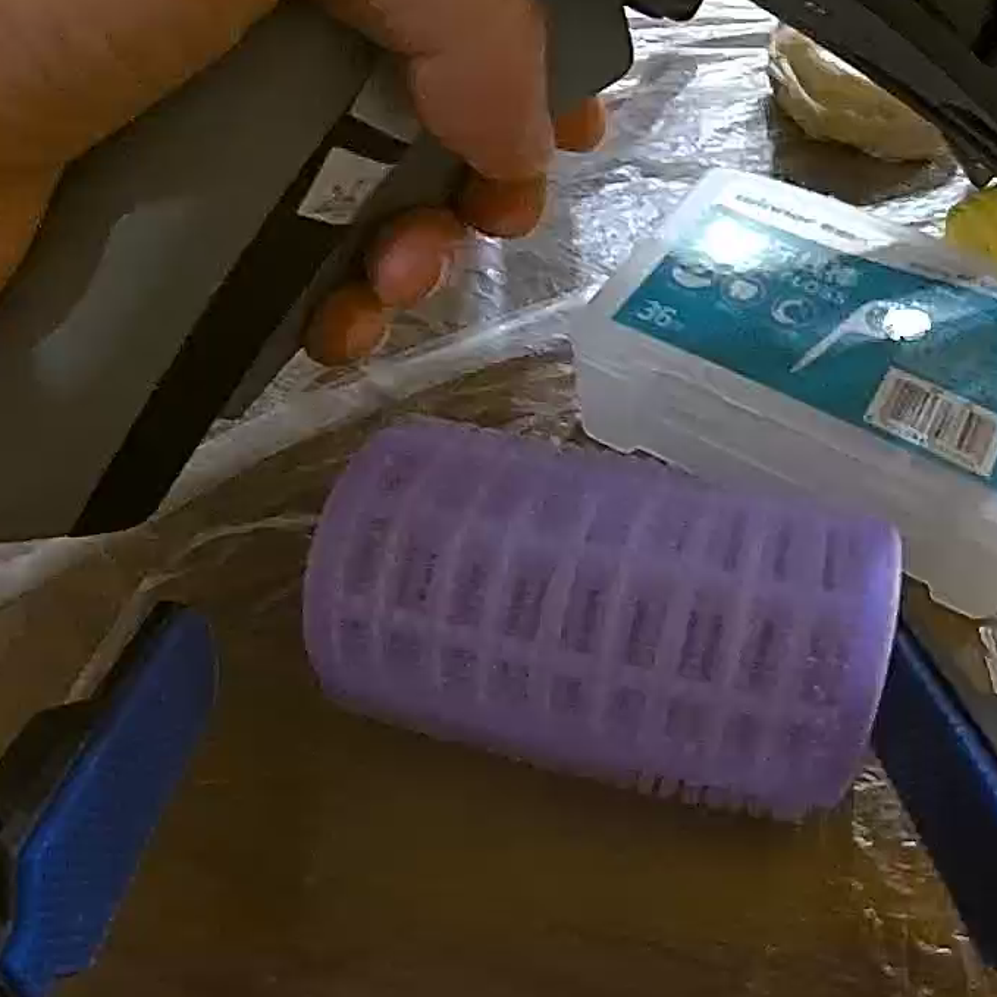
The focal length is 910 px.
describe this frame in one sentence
A gripper with blue-padded jaws is positioned around a purple hair roller on a brown surface, with a hand holding a grey device and a clear plastic box nearby.

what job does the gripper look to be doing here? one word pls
Grasping

I'm curious how wide the purple hair roller at pixel (605,604) is. No need to be exact.
0.04 meters

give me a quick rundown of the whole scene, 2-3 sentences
A purple hair roller lies on a brown surface partly covered with shiny clear plastic, between two blue gripper pads. Behind it is a translucent plastic box with a teal label and a barcode. At the upper left, a hand is holding a grey object with a black stripe and a small white sticker.

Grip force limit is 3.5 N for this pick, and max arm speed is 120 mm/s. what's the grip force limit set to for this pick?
The grip force limit is 3.5 N.

